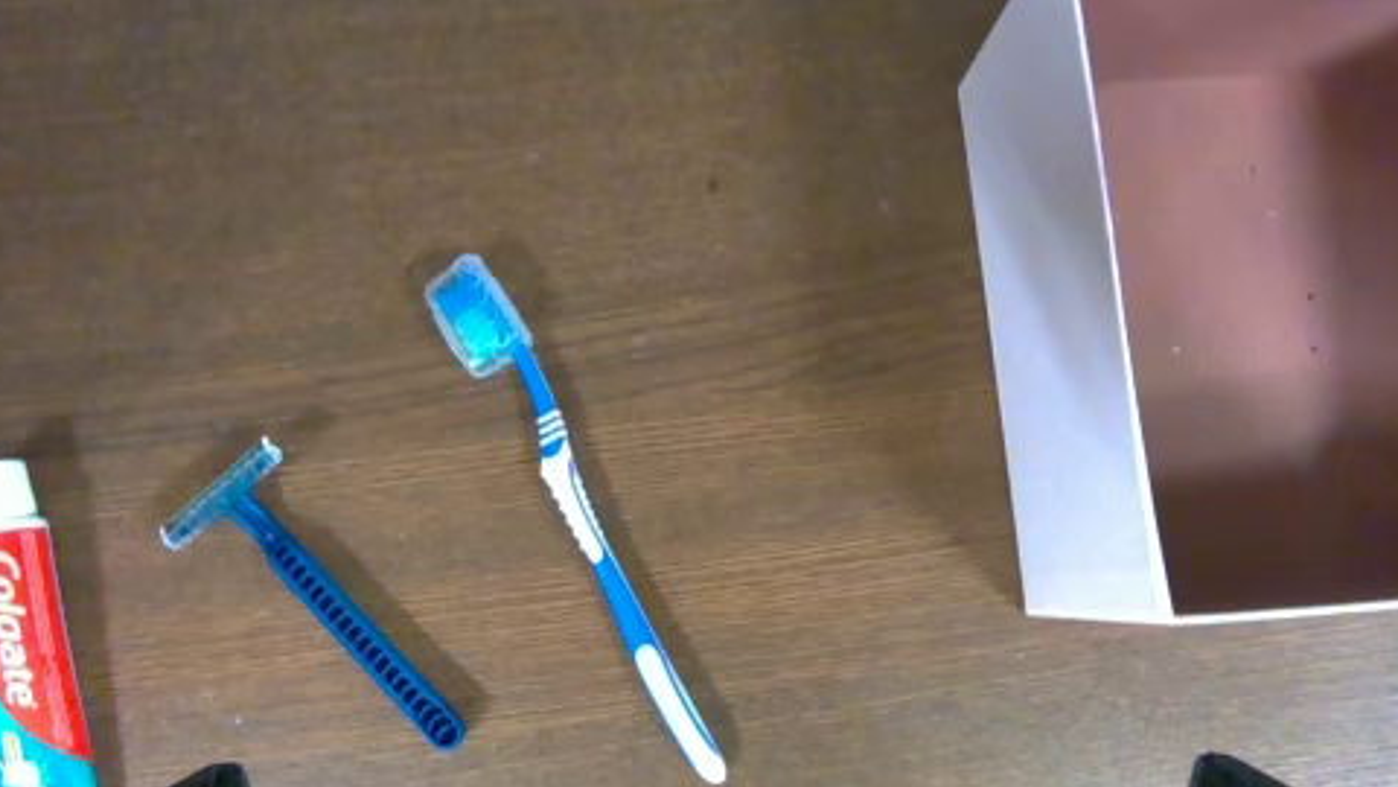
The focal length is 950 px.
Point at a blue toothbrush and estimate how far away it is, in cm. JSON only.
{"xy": [476, 316], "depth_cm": 30.9}
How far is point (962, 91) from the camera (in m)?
0.339
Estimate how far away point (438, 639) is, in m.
0.308
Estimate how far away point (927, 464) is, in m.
0.325
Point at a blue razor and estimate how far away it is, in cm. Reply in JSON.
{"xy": [222, 502], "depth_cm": 30.0}
